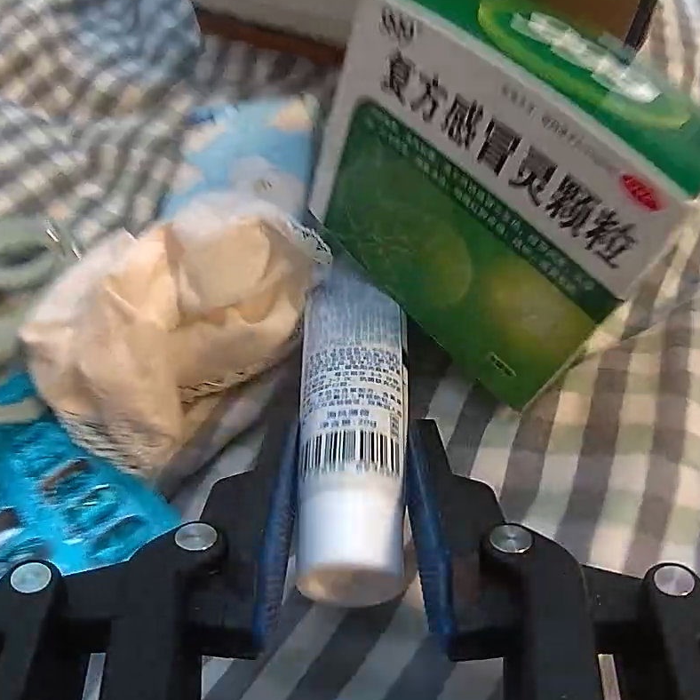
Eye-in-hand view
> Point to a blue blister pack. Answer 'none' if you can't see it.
(31, 495)
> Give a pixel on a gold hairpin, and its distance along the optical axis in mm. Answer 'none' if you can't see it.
none
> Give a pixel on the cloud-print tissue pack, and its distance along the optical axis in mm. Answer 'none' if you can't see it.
(245, 148), 190 mm
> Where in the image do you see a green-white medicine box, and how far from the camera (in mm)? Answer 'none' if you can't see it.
(520, 192), 107 mm
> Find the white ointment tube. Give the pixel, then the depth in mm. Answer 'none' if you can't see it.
(352, 433), 106 mm
